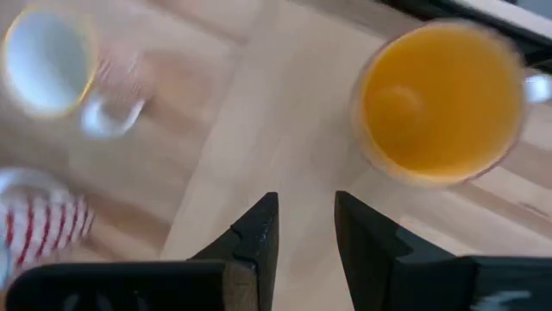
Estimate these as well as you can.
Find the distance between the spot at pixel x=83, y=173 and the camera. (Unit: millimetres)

Looks like 343mm.

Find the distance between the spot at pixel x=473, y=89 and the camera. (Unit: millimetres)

Looks like 159mm.

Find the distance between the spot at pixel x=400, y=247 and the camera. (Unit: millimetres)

Looks like 65mm.

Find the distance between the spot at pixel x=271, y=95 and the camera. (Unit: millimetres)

Looks like 259mm.

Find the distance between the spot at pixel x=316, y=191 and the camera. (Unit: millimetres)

Looks like 263mm.

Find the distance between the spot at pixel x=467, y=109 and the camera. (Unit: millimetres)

Looks like 166mm.

